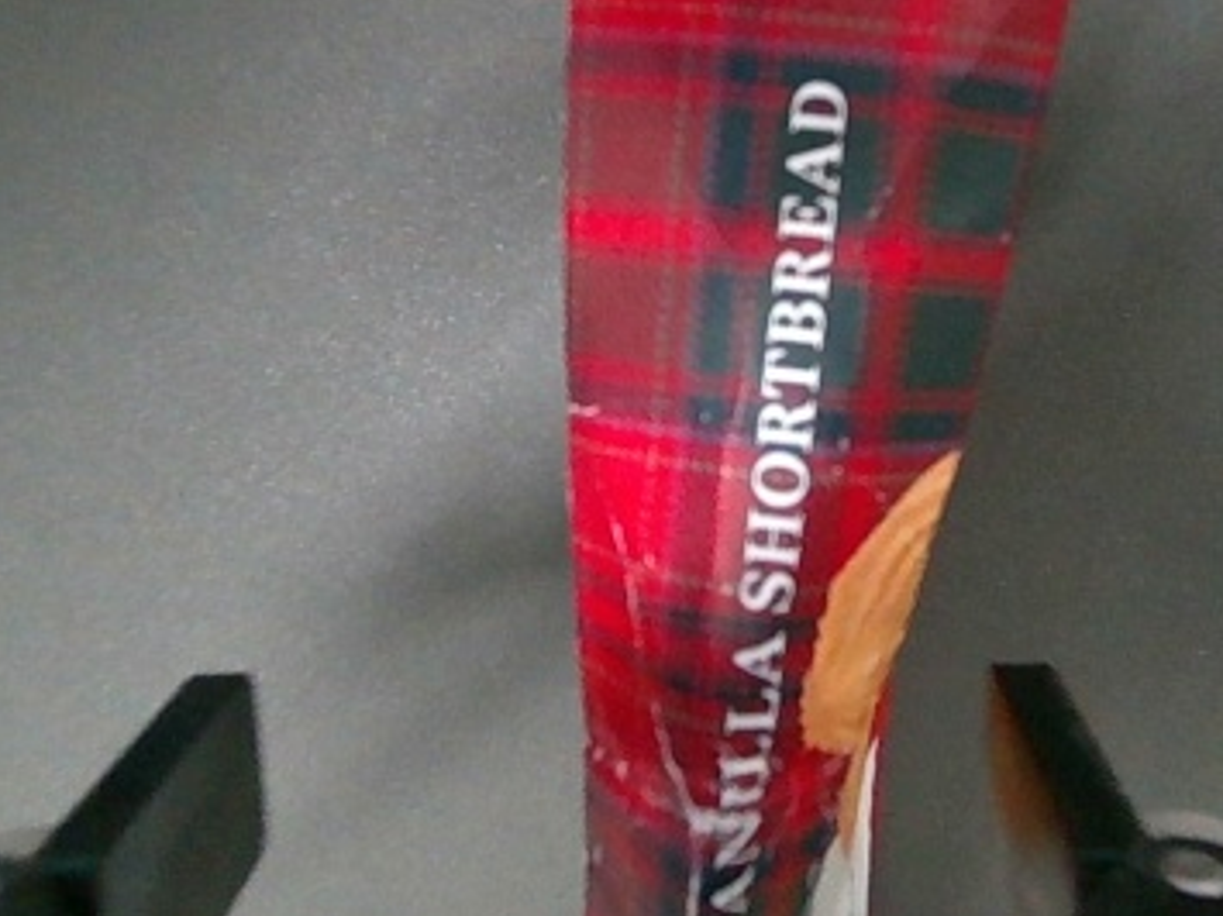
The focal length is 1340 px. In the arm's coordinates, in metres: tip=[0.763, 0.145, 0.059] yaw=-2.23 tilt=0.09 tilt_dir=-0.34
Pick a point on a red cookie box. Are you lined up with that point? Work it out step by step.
Red cookie box: at (787, 449)
Going straight down, the gripper lands at: (613, 690)
Offset right in the picture ≈ 0.020 m
Offset up in the picture ≈ 0.043 m
Picture right, in the arm's axes = (cos(yaw), sin(yaw)) = (cos(-2.23), sin(-2.23)) = (-0.612, -0.790)
Picture up, in the arm's axes = (-sin(yaw), cos(yaw)) = (0.790, -0.612)
Move = offset right × picture right + offset up × picture up = 0.020 × (-0.612, -0.790) + 0.043 × (0.790, -0.612) = (0.022, -0.042) m
New position = tip + move = (0.763, 0.145) + (0.022, -0.042) = (0.785, 0.103) m
Distance to move = √(0.022² + (-0.042)²) = 0.047 m
Lined up (within 0.02 m)? 0.047 ≥ 0.02, so no
